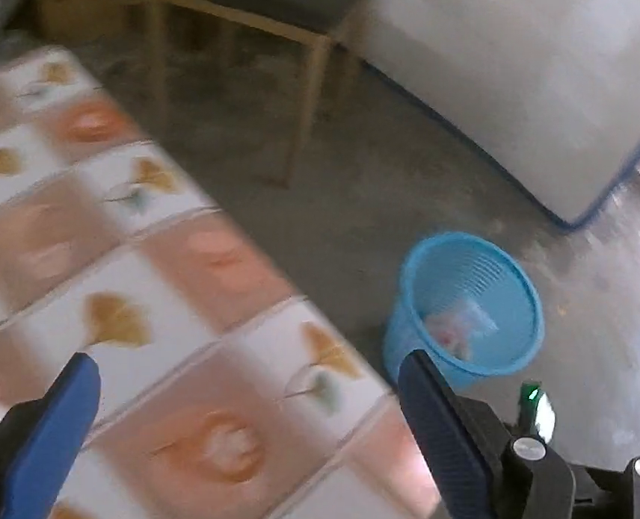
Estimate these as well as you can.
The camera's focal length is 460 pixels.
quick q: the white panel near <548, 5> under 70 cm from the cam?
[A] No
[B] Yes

[A]

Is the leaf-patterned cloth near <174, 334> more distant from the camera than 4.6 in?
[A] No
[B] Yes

[B]

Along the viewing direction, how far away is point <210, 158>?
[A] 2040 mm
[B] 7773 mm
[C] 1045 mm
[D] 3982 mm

[C]

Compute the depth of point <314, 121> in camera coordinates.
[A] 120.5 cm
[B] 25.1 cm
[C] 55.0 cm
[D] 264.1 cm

[A]

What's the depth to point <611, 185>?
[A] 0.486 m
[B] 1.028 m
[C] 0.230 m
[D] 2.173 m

[B]

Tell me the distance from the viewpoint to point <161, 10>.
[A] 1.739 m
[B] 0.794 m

[B]

